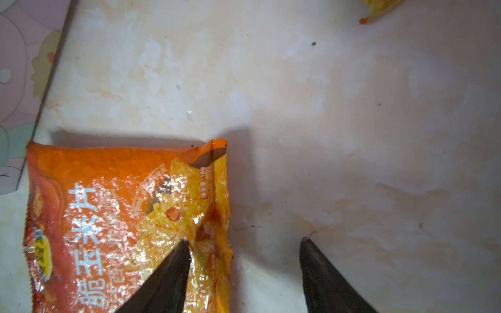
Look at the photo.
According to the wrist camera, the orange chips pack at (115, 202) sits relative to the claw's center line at 19mm up.
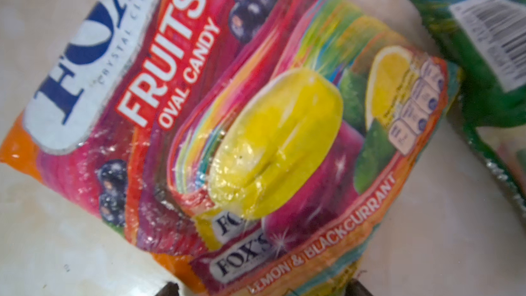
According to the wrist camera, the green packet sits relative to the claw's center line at 95mm up.
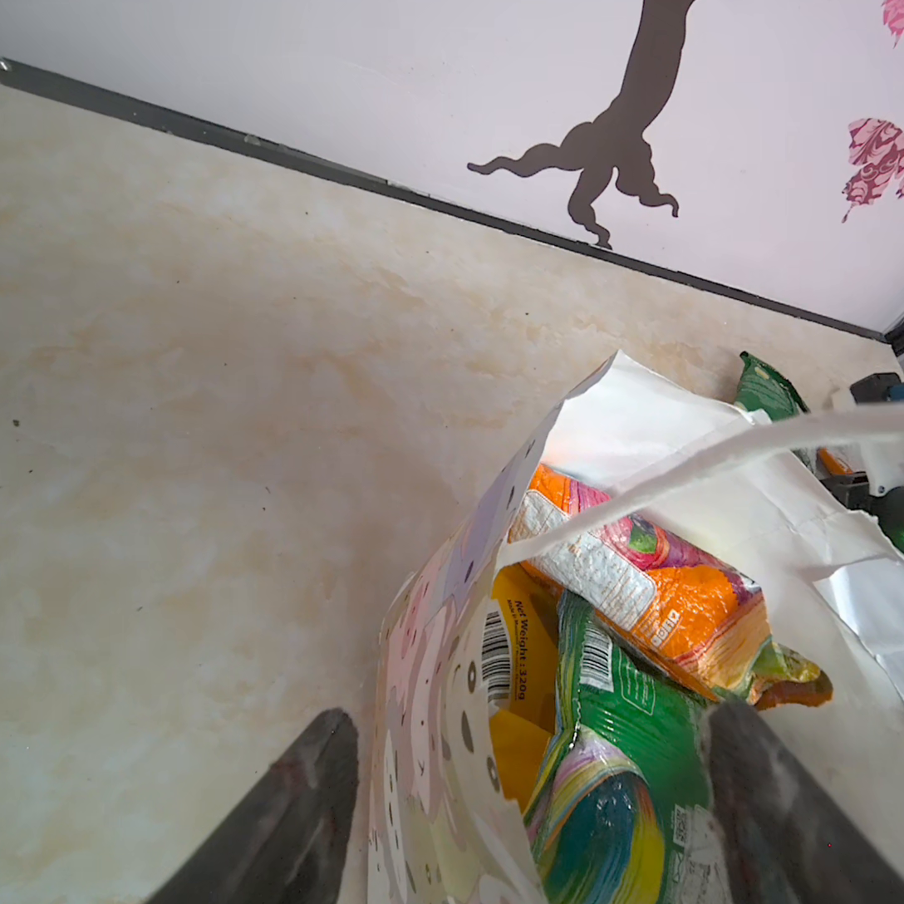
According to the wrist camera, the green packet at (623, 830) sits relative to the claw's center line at 119mm down.
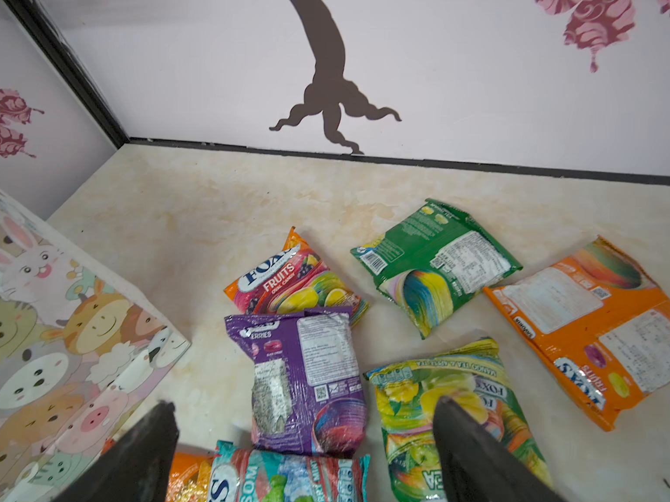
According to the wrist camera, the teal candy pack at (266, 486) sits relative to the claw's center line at 187mm down.
